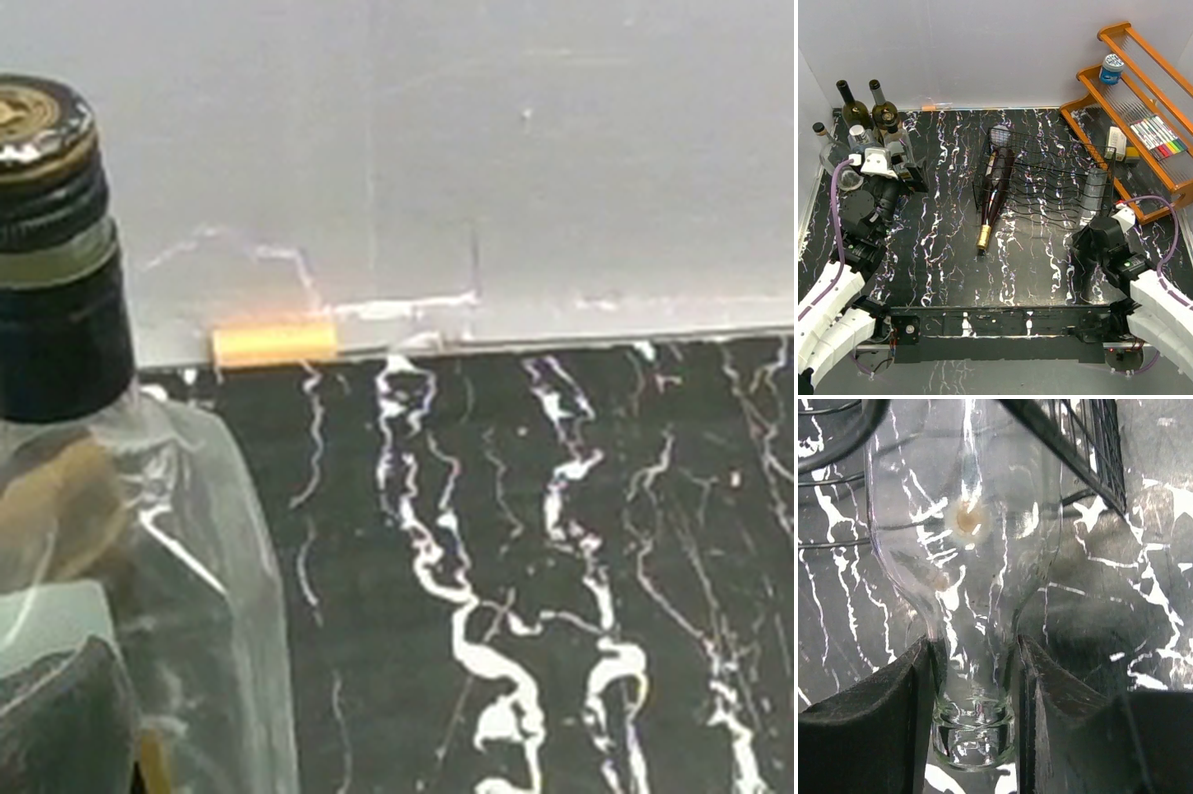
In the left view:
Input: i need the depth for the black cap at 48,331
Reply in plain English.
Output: The black cap at 48,331 sits about 0.270 m away.
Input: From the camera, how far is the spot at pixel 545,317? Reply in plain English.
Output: Estimated at 0.678 m.
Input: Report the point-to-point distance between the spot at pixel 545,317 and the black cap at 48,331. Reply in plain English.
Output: It's about 0.427 m.
